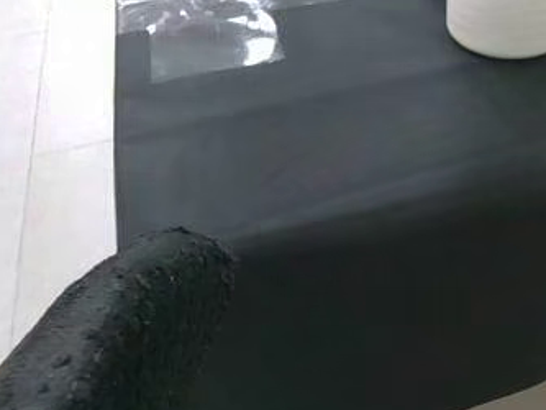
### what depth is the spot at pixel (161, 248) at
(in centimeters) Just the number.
9.0

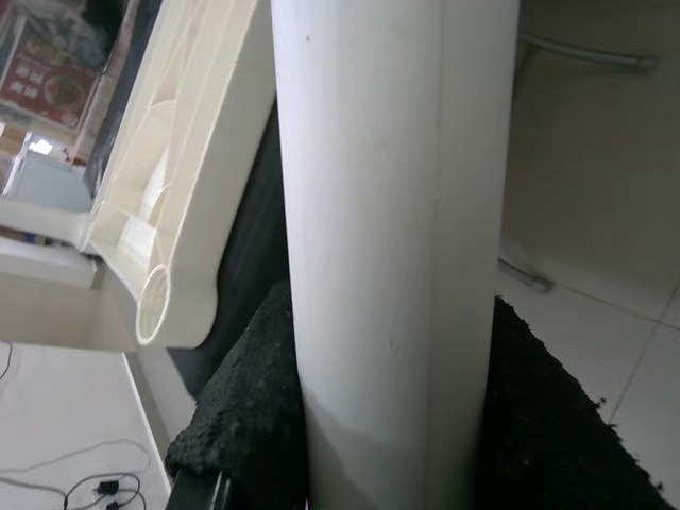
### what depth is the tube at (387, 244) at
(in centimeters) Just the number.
5.8

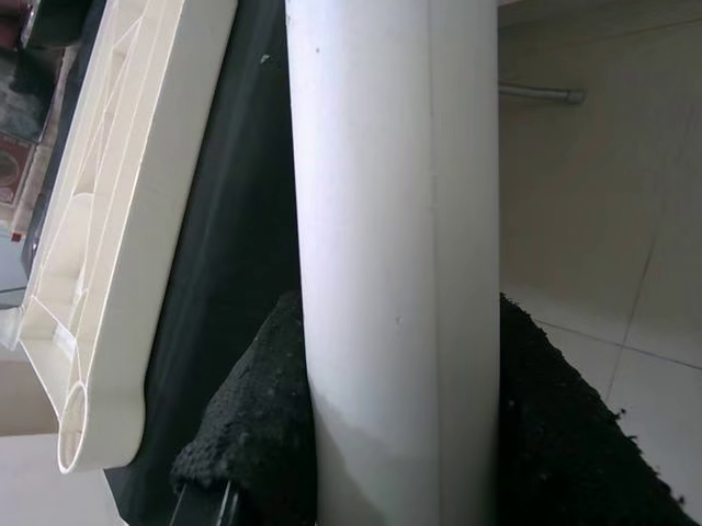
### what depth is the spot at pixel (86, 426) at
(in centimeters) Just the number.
22.8

